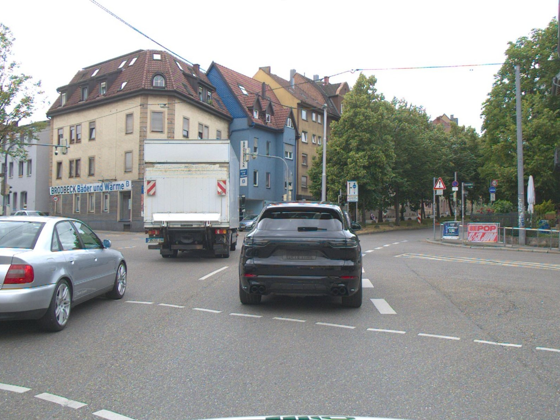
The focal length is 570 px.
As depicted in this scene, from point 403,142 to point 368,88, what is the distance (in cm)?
694

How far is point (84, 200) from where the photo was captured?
53702 millimetres

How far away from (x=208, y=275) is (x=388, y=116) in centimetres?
4064

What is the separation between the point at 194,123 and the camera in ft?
172

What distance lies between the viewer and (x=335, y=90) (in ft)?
260

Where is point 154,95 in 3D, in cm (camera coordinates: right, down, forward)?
(-1075, -932, 4837)

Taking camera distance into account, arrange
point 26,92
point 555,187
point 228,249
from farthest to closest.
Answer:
point 555,187
point 26,92
point 228,249

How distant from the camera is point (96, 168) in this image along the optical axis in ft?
172

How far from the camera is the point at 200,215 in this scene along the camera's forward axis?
1642cm

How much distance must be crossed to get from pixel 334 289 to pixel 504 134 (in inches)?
1795

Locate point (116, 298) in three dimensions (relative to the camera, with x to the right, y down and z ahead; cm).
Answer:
(-269, 138, 929)

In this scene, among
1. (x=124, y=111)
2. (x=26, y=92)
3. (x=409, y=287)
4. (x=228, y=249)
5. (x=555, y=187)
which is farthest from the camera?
(x=124, y=111)

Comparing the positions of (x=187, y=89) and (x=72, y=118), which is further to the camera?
(x=72, y=118)

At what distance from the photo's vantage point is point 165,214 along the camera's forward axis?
16.4 m

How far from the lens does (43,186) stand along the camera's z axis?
6003 cm

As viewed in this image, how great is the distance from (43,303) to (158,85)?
47.2m

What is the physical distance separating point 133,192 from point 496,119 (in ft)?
108

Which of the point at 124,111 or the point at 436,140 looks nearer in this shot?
the point at 124,111

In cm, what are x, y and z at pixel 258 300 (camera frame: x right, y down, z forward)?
(-33, 134, 877)

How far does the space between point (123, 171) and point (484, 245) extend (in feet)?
106

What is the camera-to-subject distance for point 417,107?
199 feet

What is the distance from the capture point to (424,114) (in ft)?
198

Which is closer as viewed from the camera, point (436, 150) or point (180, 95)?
point (180, 95)
